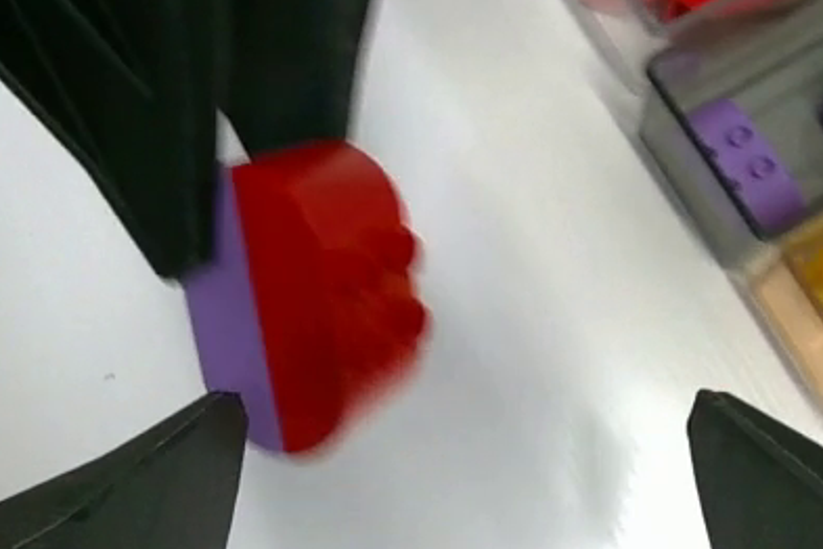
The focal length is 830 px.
Which image half, right or left, should the arm drop a lid in so it shares a side with the purple plastic Lego brick @ x=231, y=355? left
Which vertical line of a 3x3 composition grid lies farther from the purple plastic Lego brick @ x=231, y=355: left or right? right
